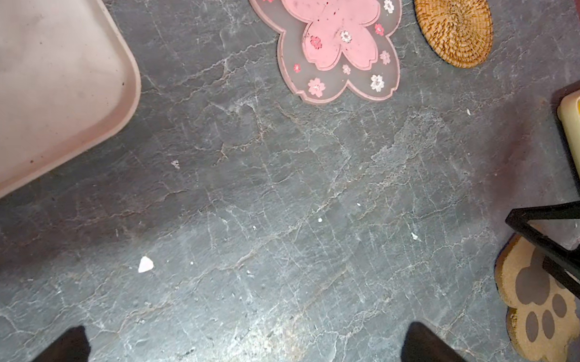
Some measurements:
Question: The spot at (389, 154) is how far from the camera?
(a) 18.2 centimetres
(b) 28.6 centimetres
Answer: b

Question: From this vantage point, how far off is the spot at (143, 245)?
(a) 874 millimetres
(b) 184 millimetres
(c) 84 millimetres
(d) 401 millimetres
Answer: b

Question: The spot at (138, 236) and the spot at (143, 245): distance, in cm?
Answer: 0.6 centimetres

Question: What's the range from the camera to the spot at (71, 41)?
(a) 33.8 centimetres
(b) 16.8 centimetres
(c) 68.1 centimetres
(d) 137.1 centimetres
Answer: b

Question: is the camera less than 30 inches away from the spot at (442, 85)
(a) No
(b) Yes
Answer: b

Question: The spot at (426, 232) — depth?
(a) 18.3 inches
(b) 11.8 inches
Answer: b

